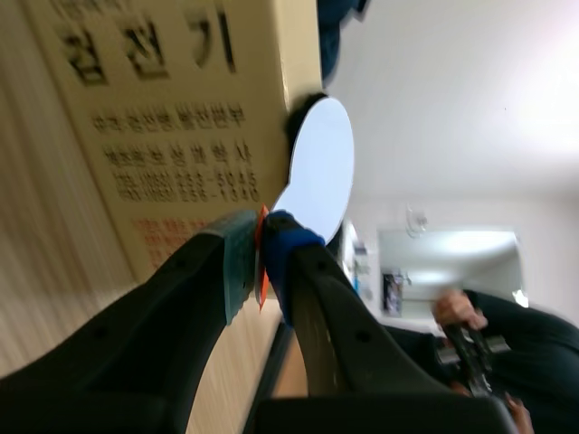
> Determine whether the spot at (450, 107) or the spot at (94, 54) is closer to the camera.
spot at (94, 54)
> 0.1m: is the spot at (304, 135) farther than that from the camera? (Y/N)
Y
> For the spot at (510, 100) and the spot at (97, 341), how much farther from the camera is the first, in m?
1.301
